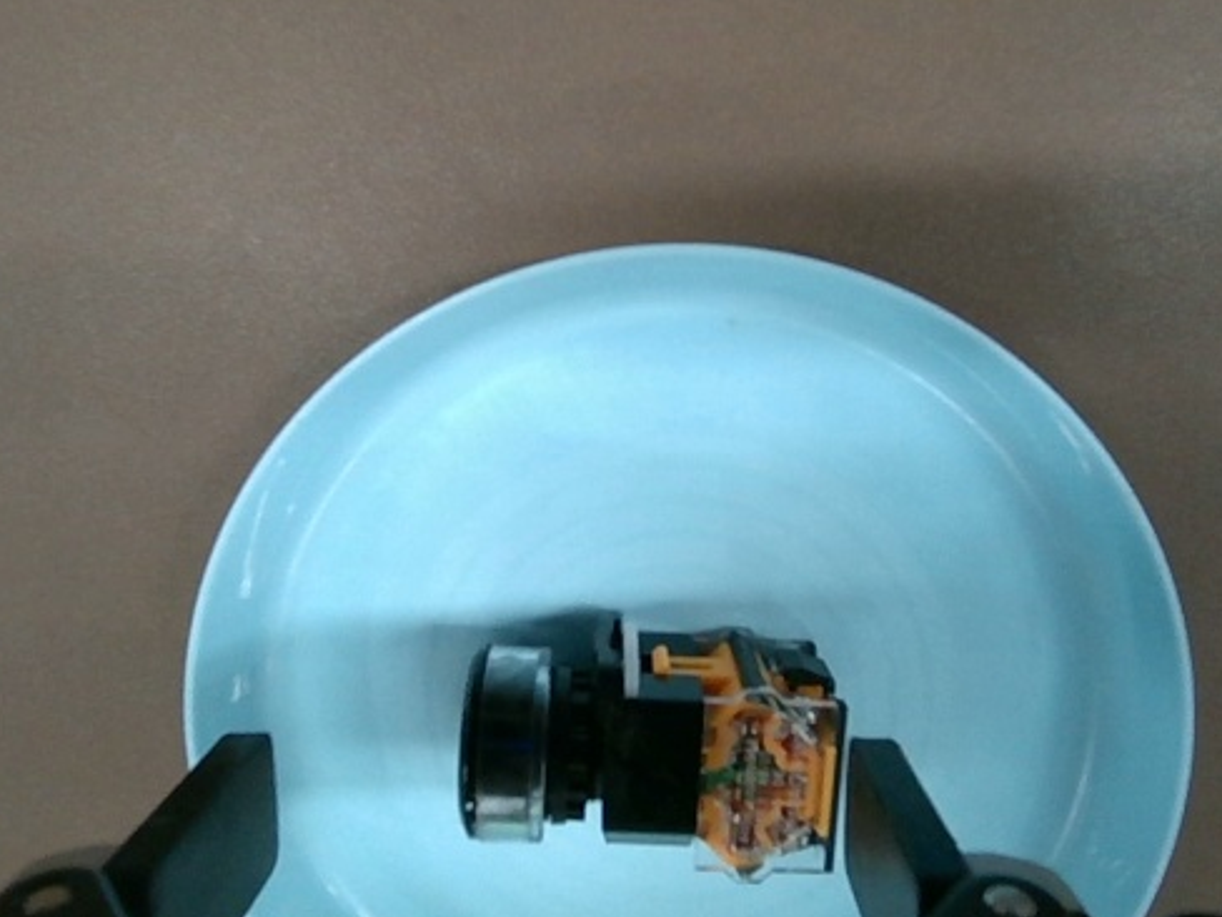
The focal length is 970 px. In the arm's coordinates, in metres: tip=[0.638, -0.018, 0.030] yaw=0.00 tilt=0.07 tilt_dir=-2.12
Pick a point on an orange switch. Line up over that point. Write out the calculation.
Orange switch: pixel (664, 765)
Where the gripper would land: (563, 777)
Gap right in the image ≈ 0.018 m
Gap up in the image ≈ 0.003 m
Image right, in the arm's axes = (cos(yaw), sin(yaw)) = (cos(0.00), sin(0.00)) = (1.000, 0.000)
Image up, in the arm's axes = (-sin(yaw), cos(yaw)) = (0.000, 1.000)
Move = gap right × image right + gap up × image up = 0.018 × (1.000, 0.000) + 0.003 × (0.000, 1.000) = (0.018, 0.003) m
Target = tip + move = (0.638, -0.018) + (0.018, 0.003) = (0.656, -0.015) m
Distance to move = √(0.018² + 0.003²) = 0.018 m
Lined up before the move (within 0.02 m)? 0.018 < 0.02, so yes
